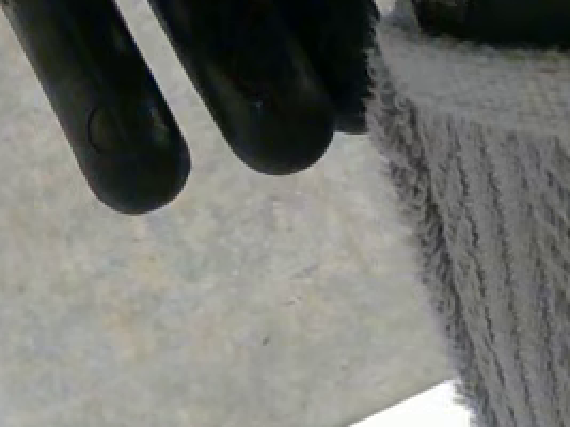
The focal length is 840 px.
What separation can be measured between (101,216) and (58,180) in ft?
0.14

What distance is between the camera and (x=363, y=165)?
2.317 feet

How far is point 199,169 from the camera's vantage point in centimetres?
68.8

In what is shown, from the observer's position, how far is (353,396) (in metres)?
0.73

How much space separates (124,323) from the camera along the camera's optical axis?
0.70m

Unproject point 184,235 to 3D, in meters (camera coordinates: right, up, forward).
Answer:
(-0.080, -0.018, 0.695)

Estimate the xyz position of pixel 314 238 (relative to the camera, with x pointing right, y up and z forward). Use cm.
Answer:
(2.6, -2.0, 71.0)

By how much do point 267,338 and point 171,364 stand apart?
3.19 inches

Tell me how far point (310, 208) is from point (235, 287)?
0.09 metres

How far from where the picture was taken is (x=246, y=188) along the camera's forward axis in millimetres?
696

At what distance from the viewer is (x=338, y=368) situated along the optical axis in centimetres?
73.0

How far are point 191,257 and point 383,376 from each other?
0.651 feet

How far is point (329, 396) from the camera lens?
73.2cm

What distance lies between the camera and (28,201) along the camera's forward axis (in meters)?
0.67

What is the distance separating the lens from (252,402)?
72.4cm

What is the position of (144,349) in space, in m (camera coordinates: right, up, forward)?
(-0.113, -0.110, 0.704)
